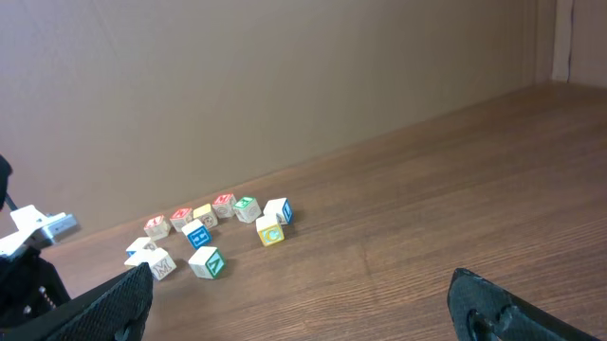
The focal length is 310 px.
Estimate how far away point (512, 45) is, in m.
0.58
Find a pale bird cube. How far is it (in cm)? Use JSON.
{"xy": [277, 207], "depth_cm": 45.2}
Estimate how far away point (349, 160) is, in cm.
57.7
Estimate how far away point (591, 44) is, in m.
0.53
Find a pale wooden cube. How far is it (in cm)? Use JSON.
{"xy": [248, 209], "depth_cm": 49.1}
